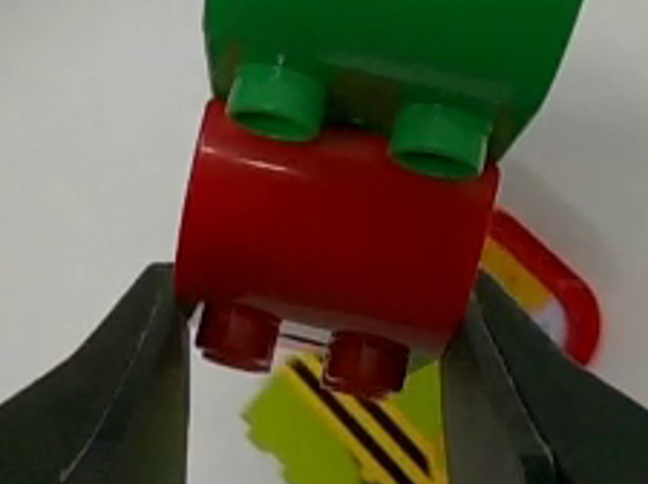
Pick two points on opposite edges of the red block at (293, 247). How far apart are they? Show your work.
Physical size: about 3.1 cm
Opposite edges: (181, 222), (470, 288)
Size in the image = sqrt((470 - 181)^2 + (288 - 222)^2) = 296 px
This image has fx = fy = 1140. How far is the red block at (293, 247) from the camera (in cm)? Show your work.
Depth = focal length * physical size / size in the image = 1140 * 3.1 / 296 = 11.9 cm
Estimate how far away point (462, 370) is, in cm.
11.9
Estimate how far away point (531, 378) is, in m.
0.101
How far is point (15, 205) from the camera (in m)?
0.432
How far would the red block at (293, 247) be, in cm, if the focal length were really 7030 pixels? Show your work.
Depth = focal length * physical size / size in the image = 7030 * 3.1 / 296 = 73.6 cm
